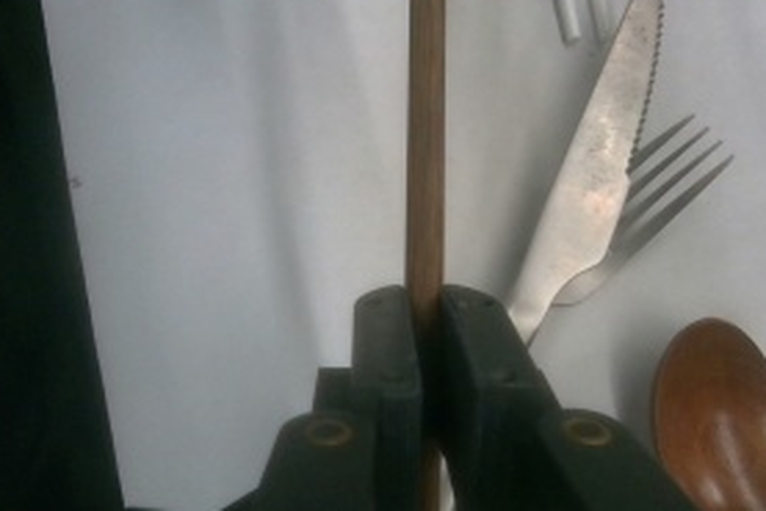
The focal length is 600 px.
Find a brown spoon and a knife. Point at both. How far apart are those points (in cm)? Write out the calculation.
Brown spoon: pixel (725, 437), depth ≈ 15.8 cm
Knife: pixel (587, 191), depth ≈ 16.6 cm
Offset in the image plane ≈ 7.5 cm
Depth offset = 16.6 - 15.8 = 0.8 cm
Total distance = √(offset in the image plane² + depth offset²) = √(7.5² + 0.8²) = 7.5 cm
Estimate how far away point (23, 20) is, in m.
0.176
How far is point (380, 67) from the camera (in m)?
0.182
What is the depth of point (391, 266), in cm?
17.4
